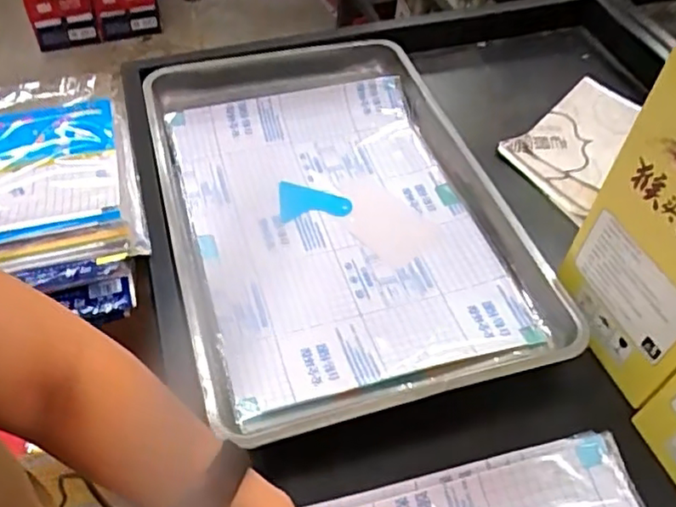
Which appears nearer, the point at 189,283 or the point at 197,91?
the point at 189,283

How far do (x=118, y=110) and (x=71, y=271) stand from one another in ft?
0.910

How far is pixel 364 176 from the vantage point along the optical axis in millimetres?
827

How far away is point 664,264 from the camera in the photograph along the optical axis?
0.560 metres

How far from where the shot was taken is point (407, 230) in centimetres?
78.3

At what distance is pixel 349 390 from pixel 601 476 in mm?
236

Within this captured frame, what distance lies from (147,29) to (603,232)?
193.8 centimetres

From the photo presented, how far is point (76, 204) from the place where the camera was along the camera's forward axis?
67.4cm

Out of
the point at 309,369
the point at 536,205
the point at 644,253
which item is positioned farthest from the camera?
the point at 536,205

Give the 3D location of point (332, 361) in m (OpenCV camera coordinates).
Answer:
(-0.007, 0.115, 0.663)

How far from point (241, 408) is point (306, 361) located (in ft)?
0.286

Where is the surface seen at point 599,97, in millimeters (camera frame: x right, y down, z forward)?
(354, -212, 881)

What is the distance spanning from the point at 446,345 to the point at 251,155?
1.230ft

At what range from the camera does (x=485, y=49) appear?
3.192ft

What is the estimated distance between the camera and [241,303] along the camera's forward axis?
0.690 m

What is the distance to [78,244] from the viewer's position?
65.0 cm

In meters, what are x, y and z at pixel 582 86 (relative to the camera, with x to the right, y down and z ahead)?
(0.333, -0.229, 0.887)

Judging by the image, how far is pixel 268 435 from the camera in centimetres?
56.8

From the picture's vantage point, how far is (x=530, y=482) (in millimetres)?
557

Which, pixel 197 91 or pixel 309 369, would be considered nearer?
pixel 309 369

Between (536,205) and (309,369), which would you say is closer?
(309,369)

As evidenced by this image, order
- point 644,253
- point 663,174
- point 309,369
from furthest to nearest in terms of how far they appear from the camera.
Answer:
point 309,369 → point 644,253 → point 663,174

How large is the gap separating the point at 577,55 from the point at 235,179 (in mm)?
544
